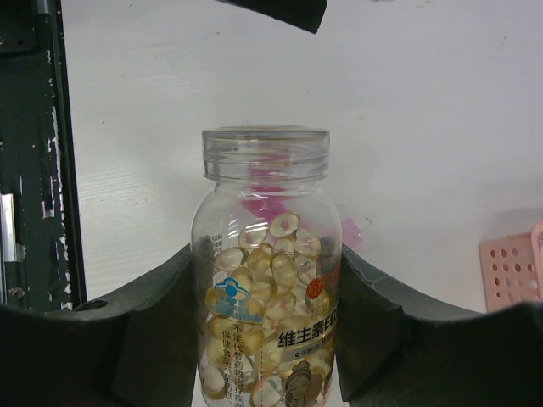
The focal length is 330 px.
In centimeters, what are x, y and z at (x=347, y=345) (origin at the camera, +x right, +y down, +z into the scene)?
(2.5, 4.6, 10.7)

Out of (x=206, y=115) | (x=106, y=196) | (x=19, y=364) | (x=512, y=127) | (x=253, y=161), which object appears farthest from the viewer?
(x=512, y=127)

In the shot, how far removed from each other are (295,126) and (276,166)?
0.308 metres

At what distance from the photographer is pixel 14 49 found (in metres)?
0.358

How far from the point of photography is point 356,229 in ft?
1.207

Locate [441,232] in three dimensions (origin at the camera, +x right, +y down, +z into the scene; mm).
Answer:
(196, 32, 379)

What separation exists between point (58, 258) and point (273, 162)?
334 mm

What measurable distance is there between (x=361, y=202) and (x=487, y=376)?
1.117ft

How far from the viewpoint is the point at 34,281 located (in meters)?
0.324

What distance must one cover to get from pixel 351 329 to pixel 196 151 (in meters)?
0.303

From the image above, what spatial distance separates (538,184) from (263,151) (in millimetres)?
460

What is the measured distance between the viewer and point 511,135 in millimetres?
412

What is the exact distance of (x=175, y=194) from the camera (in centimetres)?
35.6

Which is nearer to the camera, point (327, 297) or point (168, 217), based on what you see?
point (327, 297)

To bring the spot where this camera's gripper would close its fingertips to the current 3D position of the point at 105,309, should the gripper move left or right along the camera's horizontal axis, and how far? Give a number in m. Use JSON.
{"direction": "left", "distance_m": 0.033}

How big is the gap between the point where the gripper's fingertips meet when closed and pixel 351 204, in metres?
0.243

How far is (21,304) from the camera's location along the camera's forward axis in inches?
12.53

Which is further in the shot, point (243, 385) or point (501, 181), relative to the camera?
point (501, 181)

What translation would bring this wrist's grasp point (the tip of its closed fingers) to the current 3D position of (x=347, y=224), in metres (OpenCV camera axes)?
(0.085, 0.005, 0.215)

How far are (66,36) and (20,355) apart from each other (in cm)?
44.7

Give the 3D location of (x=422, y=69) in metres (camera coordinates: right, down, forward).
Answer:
(0.191, -0.170, 0.416)

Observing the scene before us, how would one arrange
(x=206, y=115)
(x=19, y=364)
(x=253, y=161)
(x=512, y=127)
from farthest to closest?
1. (x=512, y=127)
2. (x=206, y=115)
3. (x=253, y=161)
4. (x=19, y=364)

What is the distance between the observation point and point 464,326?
0.044 metres

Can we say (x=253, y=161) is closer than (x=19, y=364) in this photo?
No

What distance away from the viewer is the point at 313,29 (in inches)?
5.73

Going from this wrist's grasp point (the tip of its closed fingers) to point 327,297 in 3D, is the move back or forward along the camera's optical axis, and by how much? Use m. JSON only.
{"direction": "back", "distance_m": 0.051}

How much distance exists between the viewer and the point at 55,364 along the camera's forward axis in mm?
46
